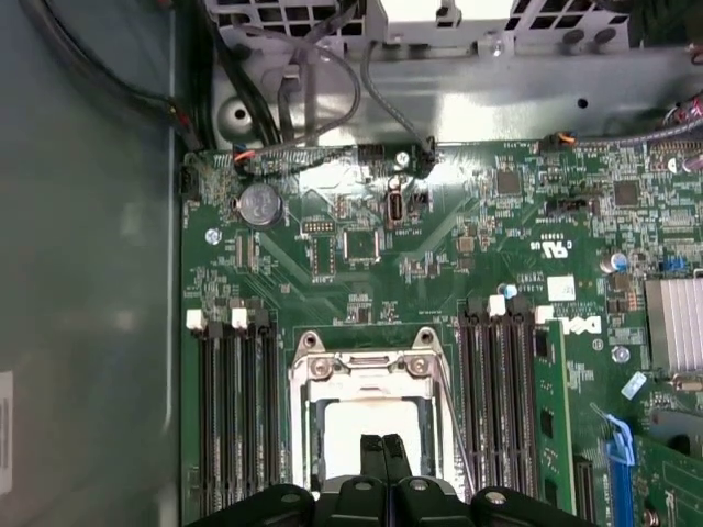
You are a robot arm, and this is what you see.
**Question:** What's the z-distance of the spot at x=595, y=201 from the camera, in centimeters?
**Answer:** 21.2 centimeters

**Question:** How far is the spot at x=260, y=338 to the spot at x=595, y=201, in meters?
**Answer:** 0.175 meters

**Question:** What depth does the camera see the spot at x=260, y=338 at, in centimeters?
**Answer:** 20.3 centimeters

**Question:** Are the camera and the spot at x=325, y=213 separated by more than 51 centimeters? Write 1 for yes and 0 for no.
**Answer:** 0

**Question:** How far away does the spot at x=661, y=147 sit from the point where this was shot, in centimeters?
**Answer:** 21.4 centimeters

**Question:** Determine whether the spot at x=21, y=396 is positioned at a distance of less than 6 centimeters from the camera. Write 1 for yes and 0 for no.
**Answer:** 0

